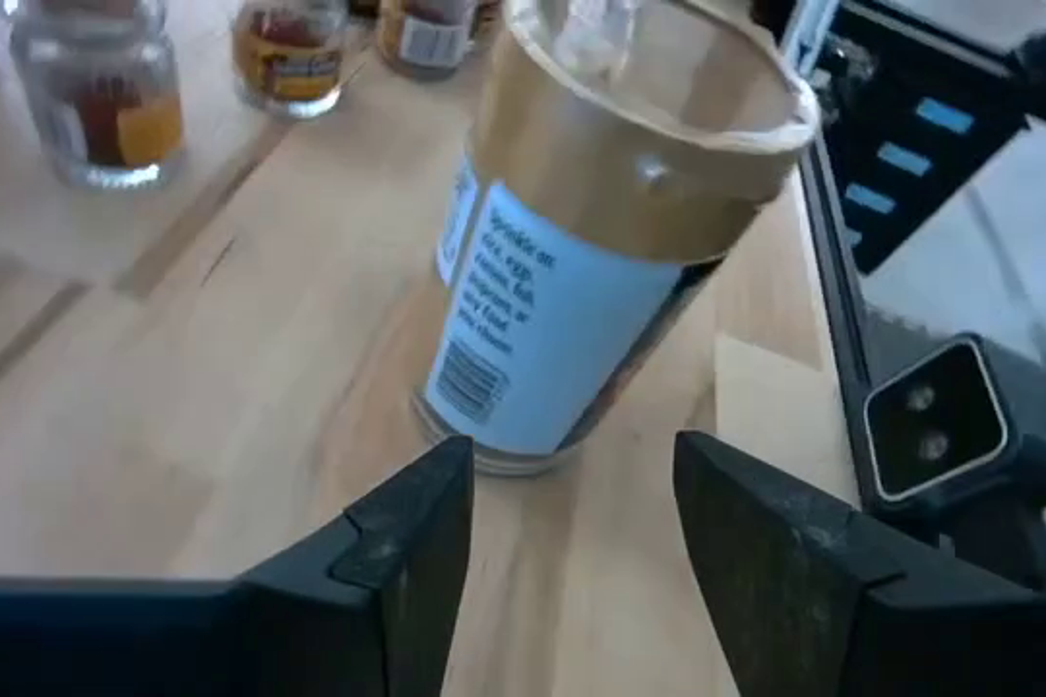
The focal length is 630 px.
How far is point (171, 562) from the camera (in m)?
0.139
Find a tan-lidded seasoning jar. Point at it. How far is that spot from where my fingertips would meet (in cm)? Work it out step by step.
Where the fingertips would meet: at (568, 463), depth: about 11.0 cm
Tan-lidded seasoning jar: at (646, 128), depth: about 9.1 cm
Forward = object depth - fingertip depth = 9.1 - 11.0 = -1.9 cm
Right of the fingertips: about 1.0 cm
Down from the fingertips: about -5.2 cm
Distance = sqrt(forward^2 + right^2 + down^2) = sqrt((-1.9)^2 + 1.0^2 + (-5.2)^2) = 5.6 cm
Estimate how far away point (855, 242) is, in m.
0.603
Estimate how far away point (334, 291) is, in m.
0.198
